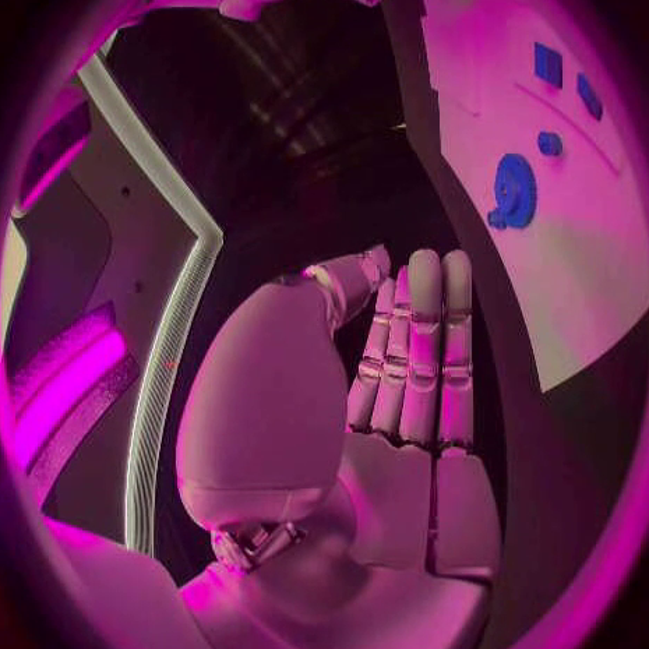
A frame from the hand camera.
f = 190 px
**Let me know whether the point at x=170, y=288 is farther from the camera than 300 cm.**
no

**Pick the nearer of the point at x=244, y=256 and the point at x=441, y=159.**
the point at x=441, y=159

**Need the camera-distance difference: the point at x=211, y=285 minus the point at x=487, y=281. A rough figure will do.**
117 cm

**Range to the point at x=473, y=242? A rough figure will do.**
25 cm

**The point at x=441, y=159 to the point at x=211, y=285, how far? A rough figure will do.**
161 cm

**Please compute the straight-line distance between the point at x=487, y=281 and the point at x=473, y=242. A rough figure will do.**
6 cm

